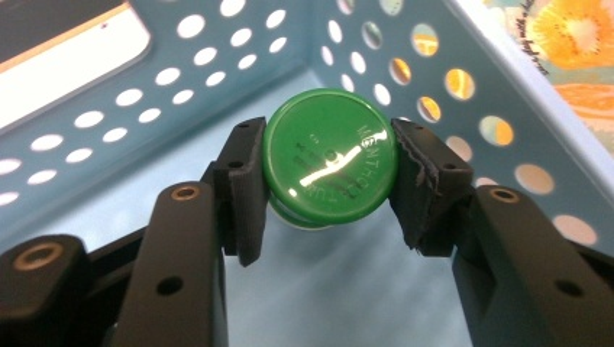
Input: How much is the width of the green tin?
Output: About 0.036 m.
Input: What's the length of the vector from the green tin seen at (x=330, y=158) to the basket seen at (x=107, y=101)?
Output: About 0.078 m.
Input: Which is the more faraway one, the basket or the green tin?
Output: The basket.
